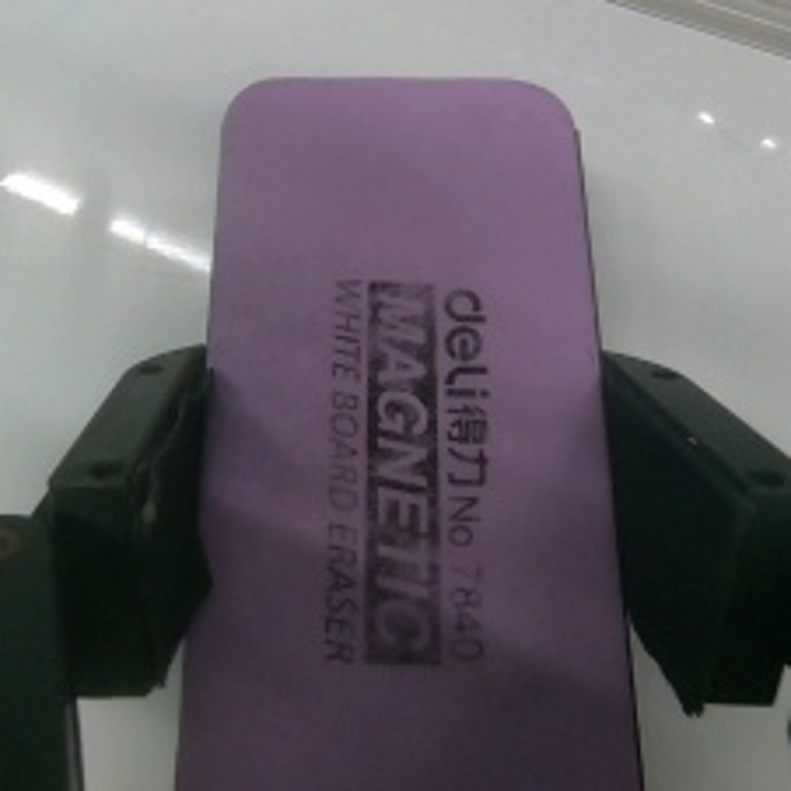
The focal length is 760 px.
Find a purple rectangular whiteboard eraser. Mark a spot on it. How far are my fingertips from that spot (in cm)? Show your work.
Where the fingertips would meet: at (380, 414), depth ~ 11.2 cm
Purple rectangular whiteboard eraser: at (407, 663), depth ~ 7.9 cm
Forward = object depth - fingertip depth = 7.9 - 11.2 = -3.3 cm
Right of the fingertips ~ 0.0 cm
Down from the fingertips ~ 2.4 cm
Total distance = sqrt(forward**2 + right**2 + down**2) = sqrt((-3.3)**2 + 0.0**2 + 2.4**2) = 4.1 cm
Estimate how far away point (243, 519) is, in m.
0.08
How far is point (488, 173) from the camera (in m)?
0.09
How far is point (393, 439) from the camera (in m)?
0.09
